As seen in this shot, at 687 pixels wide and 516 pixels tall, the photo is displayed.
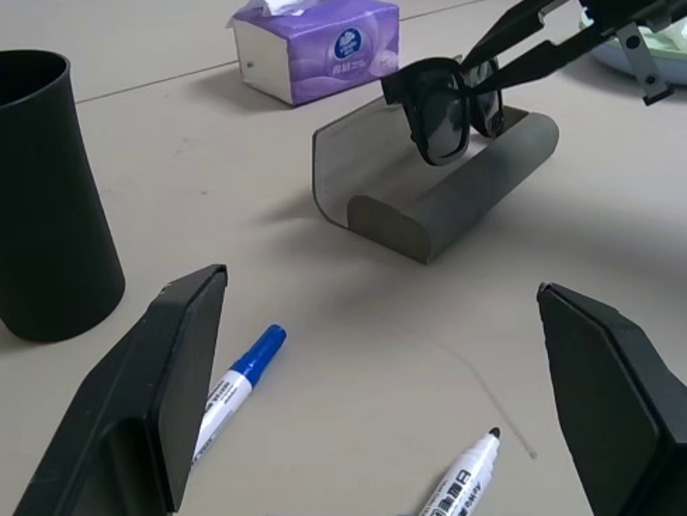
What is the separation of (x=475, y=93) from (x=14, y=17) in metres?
0.762

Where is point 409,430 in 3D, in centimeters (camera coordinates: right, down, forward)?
(2.7, 7.2, 22.8)

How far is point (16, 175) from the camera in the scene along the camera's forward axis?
215 millimetres

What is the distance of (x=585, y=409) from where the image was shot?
0.333ft

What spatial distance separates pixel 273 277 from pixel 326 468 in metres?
0.121

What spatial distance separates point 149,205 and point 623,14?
0.298 metres

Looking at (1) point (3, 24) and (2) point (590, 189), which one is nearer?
(2) point (590, 189)

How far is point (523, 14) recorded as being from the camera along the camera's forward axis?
300mm

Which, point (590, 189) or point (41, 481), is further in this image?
point (590, 189)

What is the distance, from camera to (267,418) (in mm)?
236

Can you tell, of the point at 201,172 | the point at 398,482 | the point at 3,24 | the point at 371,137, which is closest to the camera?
the point at 398,482

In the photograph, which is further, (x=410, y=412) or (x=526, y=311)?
(x=526, y=311)

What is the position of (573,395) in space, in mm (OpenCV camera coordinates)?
(44, 27, 106)

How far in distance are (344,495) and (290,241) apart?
0.165m

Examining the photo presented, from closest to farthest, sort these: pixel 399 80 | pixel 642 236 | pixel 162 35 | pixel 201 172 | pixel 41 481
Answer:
pixel 41 481, pixel 399 80, pixel 642 236, pixel 201 172, pixel 162 35

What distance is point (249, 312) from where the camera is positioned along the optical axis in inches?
11.30

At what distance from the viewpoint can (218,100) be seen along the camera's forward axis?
0.504 meters

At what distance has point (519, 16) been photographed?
0.301m

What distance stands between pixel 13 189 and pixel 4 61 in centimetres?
7.8

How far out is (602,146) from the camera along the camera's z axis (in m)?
0.402

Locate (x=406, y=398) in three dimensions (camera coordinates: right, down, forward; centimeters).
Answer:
(2.7, 6.1, 24.0)

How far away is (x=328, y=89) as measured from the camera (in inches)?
19.25

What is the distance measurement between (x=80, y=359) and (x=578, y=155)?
1.127 feet
